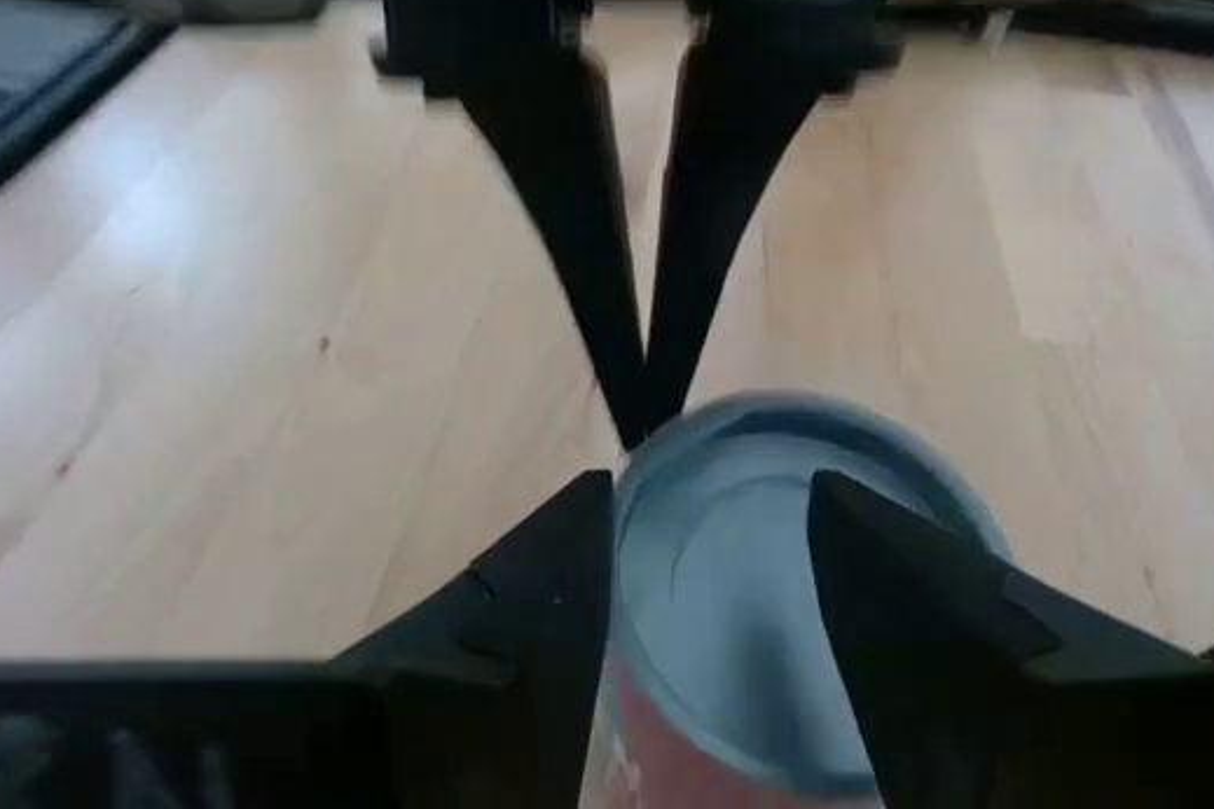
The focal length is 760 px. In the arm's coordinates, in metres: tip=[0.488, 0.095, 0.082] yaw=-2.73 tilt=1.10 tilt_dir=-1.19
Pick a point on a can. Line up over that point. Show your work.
Can: at (735, 737)
Going straight down, the gripper lands at: (709, 561)
Error right in the picture ≈ 0.003 m
Error up in the picture ≈ -0.025 m
Picture right, in the arm's axes = (cos(yaw), sin(yaw)) = (cos(-2.73), sin(-2.73)) = (-0.916, -0.400)
Picture up, in the arm's axes = (-sin(yaw), cos(yaw)) = (0.400, -0.916)
Move = error right × picture right + error up × picture up = 0.003 × (-0.916, -0.400) + (-0.025) × (0.400, -0.916) = (-0.013, 0.022) m
Target = tip + move = (0.488, 0.095) + (-0.013, 0.022) = (0.475, 0.117) m
Distance to move = √((-0.013)² + 0.022²) = 0.026 m
Already lined up (within 0.02 m)? 0.026 ≥ 0.02, so no
